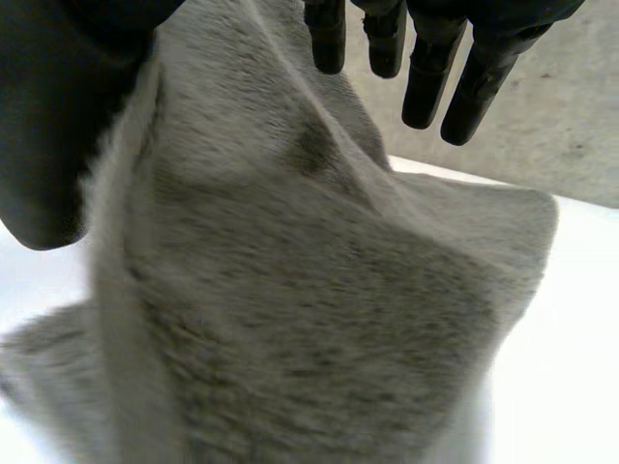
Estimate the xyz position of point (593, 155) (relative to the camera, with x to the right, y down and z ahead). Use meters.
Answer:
(0.426, -0.109, 0.560)

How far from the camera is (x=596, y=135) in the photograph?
0.553 meters

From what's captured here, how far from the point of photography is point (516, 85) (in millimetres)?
590

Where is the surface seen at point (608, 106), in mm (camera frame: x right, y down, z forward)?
(432, -174, 538)

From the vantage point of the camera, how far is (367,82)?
27.99 inches

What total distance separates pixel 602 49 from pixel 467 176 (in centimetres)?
24.2

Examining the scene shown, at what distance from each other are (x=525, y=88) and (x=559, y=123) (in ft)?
0.241

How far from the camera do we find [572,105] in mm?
560

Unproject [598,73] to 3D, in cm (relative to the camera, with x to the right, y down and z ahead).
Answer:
(41.5, -22.0, 53.7)

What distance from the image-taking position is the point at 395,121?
702 mm

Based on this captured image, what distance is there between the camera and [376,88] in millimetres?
705

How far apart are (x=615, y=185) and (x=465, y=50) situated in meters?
0.304

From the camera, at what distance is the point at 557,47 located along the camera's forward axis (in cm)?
55.3

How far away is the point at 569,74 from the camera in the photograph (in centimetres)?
55.3

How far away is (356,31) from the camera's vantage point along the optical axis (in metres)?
0.700
